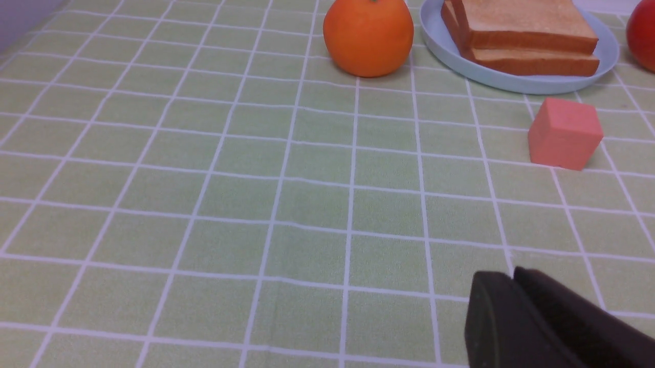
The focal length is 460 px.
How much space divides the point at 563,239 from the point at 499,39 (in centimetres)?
19.7

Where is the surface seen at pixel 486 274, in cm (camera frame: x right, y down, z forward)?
(3.7, 2.0, 11.1)

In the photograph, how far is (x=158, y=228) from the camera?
0.900 feet

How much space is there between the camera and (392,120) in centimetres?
36.1

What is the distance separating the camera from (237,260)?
0.26 metres

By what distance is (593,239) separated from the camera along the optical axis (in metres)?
0.29

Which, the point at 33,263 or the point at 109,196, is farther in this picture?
the point at 109,196

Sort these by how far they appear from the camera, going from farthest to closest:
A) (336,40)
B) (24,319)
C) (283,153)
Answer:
(336,40) → (283,153) → (24,319)

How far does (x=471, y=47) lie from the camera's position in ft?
1.34

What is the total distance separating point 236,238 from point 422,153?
0.15m

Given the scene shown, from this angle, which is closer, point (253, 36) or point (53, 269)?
point (53, 269)

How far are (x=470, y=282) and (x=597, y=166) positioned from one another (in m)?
0.16

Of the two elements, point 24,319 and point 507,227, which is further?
point 507,227

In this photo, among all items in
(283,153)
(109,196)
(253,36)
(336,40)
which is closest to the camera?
(109,196)

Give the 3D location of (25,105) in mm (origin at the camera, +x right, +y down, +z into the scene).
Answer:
(-226, -62, 343)

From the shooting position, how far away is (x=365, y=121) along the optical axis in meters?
0.36

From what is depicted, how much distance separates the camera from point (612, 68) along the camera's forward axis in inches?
17.26

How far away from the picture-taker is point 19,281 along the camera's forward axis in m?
0.24

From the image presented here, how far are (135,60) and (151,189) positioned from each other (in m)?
0.15

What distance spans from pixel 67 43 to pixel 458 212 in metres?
0.36

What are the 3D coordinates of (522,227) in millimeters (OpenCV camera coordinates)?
(122, 24, 295)

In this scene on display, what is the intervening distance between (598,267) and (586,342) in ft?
0.73

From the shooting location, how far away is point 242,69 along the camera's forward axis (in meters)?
0.40
